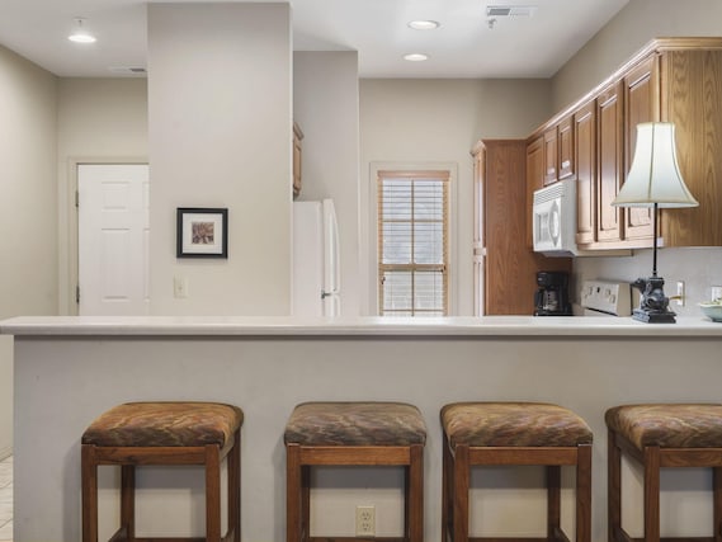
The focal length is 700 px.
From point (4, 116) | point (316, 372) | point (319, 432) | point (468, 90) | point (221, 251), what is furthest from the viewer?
point (468, 90)

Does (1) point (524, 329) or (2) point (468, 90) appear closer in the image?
(1) point (524, 329)

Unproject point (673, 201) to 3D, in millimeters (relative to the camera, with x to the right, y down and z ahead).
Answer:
(1087, -243, 2429)

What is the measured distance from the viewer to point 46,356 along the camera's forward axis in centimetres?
252

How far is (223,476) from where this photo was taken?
248cm

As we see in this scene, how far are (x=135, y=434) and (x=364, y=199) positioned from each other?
372 cm

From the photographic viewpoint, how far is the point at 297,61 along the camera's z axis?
188 inches

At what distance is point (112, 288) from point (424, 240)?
245 centimetres

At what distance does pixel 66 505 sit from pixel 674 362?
2.22m

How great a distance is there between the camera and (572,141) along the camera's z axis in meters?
3.84

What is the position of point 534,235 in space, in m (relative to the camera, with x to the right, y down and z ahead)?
(1.12, -0.23, 4.50)

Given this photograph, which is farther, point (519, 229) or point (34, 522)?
point (519, 229)

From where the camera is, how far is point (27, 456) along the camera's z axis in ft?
8.29

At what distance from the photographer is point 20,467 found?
2.53 metres

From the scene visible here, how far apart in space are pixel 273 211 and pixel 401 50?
5.38 feet

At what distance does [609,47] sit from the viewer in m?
4.12

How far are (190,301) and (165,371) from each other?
133 centimetres

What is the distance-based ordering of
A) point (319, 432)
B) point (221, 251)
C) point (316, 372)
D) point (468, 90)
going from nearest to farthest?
1. point (319, 432)
2. point (316, 372)
3. point (221, 251)
4. point (468, 90)

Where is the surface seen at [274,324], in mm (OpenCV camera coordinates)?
(-296, 183, 2425)

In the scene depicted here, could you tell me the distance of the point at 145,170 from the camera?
5336mm

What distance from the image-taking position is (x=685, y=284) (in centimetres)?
301

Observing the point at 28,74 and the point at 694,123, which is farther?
the point at 28,74

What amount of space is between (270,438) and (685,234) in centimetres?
170
